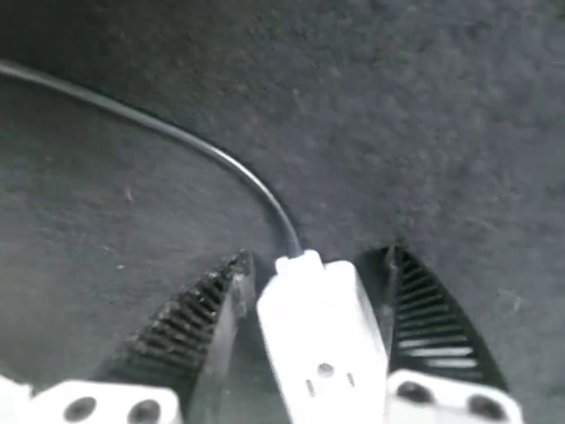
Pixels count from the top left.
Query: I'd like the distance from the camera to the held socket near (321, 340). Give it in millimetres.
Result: 112 millimetres.
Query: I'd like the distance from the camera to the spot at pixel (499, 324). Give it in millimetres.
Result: 135 millimetres.
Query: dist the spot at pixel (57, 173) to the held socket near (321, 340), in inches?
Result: 3.4 inches.
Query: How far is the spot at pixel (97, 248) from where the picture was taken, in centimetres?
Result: 12.4 centimetres.
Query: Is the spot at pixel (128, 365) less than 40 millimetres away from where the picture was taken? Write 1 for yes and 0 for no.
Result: 0
